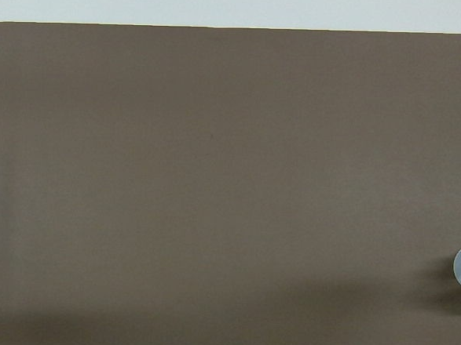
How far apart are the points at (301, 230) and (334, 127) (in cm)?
19.0
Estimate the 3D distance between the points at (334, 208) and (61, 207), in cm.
45.0
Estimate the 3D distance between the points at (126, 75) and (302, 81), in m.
0.30
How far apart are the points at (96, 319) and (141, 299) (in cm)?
7.7
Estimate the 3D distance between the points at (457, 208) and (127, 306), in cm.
56.6
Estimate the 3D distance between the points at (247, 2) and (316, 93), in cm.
20.2
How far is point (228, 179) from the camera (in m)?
0.90
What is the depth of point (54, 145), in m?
0.90
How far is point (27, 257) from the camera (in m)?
0.87
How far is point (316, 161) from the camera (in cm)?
90.1
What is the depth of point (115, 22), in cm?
93.1
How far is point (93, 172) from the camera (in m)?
0.89
